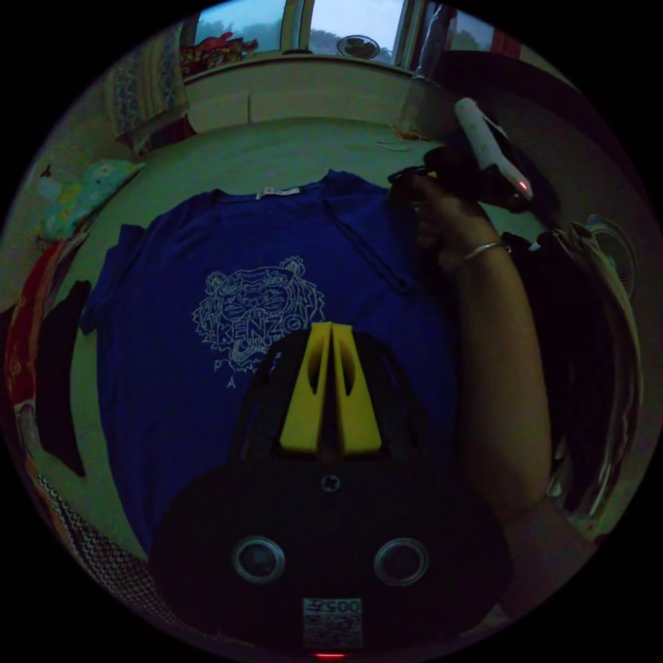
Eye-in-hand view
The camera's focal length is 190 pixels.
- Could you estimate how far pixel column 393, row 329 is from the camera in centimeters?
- The camera is 32 cm from pixel column 393, row 329.
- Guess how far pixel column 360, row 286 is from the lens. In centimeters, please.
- It's 34 cm away.
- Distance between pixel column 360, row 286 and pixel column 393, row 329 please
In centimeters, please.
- approx 10 cm
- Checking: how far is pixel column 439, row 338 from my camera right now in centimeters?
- Its depth is about 31 cm.
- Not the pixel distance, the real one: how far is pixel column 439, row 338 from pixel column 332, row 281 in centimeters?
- Looks like 22 cm.
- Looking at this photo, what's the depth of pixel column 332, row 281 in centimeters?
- Pixel column 332, row 281 sits about 34 cm away.
